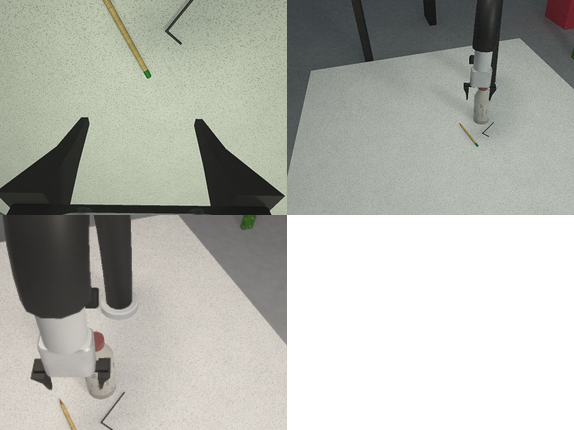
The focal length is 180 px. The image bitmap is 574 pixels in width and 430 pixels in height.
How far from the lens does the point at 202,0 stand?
19.5 centimetres

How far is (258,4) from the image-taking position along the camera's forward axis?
19.4cm

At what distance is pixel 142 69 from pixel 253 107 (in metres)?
0.185

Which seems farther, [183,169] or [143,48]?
[183,169]

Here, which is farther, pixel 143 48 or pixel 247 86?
pixel 247 86

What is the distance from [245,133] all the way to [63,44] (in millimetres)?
320

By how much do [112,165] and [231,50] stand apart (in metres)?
0.312

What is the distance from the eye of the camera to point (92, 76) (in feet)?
0.849

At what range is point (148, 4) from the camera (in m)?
0.200

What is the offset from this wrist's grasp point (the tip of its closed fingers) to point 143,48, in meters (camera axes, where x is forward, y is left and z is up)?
(0.125, -0.001, 0.084)

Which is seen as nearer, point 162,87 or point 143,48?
point 143,48

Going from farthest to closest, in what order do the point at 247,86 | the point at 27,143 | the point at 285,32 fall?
the point at 27,143
the point at 247,86
the point at 285,32

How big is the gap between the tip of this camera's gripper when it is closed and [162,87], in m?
0.166

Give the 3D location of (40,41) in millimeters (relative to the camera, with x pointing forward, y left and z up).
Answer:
(231, 133, 86)

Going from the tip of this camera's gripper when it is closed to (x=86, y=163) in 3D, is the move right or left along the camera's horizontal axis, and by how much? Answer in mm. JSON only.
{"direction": "left", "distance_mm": 124}

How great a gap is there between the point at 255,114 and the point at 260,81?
0.061 meters

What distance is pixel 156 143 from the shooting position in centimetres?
33.9

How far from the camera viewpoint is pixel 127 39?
0.217 meters

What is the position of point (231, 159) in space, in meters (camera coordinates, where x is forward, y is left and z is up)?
(0.073, -0.036, -0.022)

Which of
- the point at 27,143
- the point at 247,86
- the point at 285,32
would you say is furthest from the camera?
the point at 27,143

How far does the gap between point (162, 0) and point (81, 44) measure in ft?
0.370

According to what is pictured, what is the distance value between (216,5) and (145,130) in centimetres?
21.0

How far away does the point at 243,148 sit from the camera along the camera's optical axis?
13.22 inches

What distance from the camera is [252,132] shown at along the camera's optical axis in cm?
30.9

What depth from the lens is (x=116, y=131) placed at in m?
0.324

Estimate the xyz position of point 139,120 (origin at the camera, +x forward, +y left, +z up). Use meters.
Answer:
(0.306, 0.007, -0.023)

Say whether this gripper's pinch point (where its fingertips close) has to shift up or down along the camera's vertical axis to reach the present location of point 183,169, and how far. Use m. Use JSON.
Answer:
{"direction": "down", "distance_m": 0.126}
